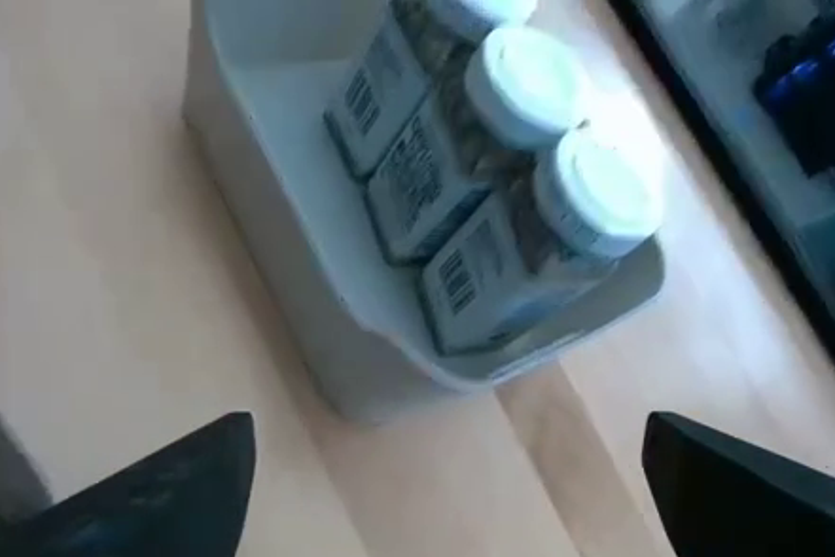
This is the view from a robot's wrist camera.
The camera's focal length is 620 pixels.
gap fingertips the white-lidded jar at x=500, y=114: 13.6 cm.
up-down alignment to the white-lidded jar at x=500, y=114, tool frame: 5.4 cm up.
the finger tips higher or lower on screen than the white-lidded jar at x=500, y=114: Lower.
